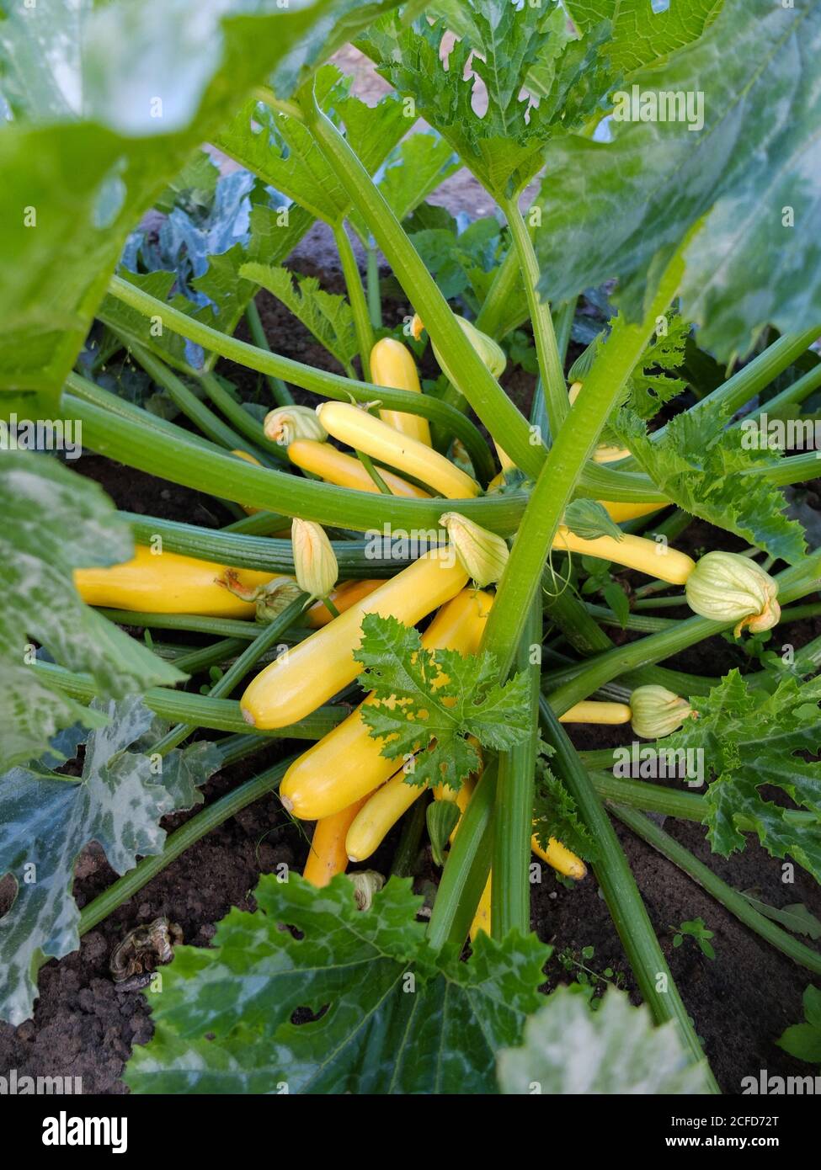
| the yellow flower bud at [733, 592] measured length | 6.2 centimeters |
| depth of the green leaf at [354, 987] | 79.5 centimeters |
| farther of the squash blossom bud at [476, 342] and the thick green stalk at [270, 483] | the squash blossom bud |
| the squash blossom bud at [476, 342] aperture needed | 4.1 centimeters |
